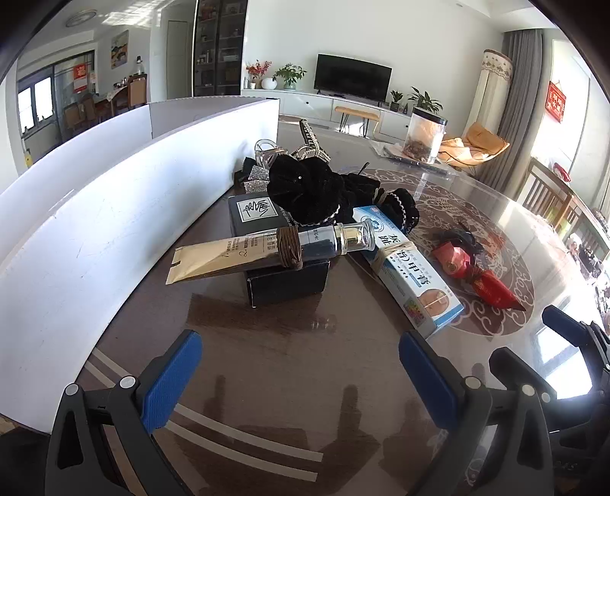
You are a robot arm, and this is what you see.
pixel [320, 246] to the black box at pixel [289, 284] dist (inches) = 1.5
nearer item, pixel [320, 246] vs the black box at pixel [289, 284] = pixel [320, 246]
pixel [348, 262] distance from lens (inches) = 8.2
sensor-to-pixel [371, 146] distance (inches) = 19.0
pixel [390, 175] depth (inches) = 14.6
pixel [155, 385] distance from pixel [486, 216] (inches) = 20.0
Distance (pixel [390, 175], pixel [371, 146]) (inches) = 6.4
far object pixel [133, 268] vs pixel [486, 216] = pixel [486, 216]
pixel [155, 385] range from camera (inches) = 2.4
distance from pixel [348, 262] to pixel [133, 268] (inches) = 7.1
